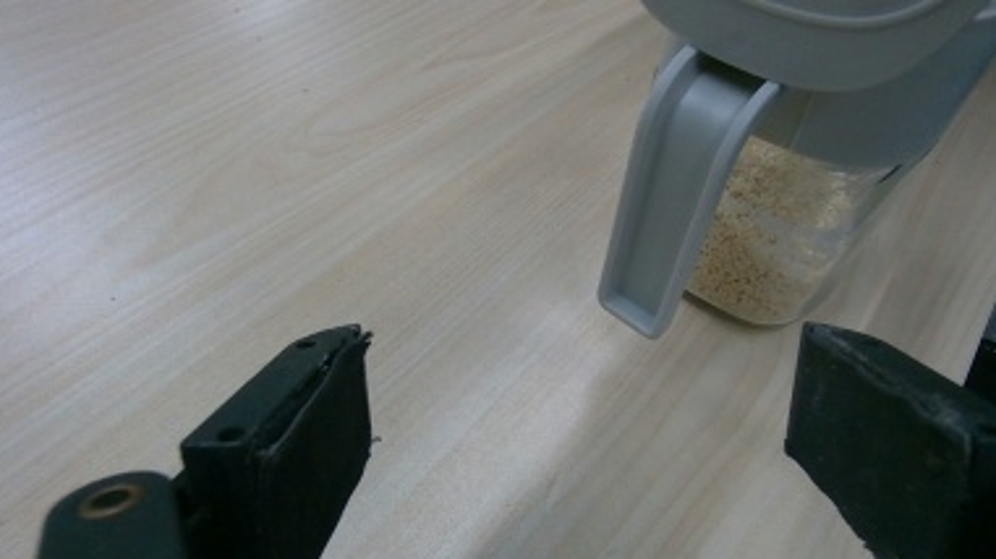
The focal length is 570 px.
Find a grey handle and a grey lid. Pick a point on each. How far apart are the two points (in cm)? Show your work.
Grey handle: pixel (707, 103), depth ≈ 11.9 cm
Grey lid: pixel (814, 45), depth ≈ 10.3 cm
Offset in the image plane ≈ 1.6 cm
Depth offset = 11.9 - 10.3 = 1.6 cm
Distance = √(offset in the image plane² + depth offset²) = √(1.6² + 1.6²) = 2.3 cm
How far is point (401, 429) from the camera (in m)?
0.165
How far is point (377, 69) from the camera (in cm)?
28.2
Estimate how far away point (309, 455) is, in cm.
7.4
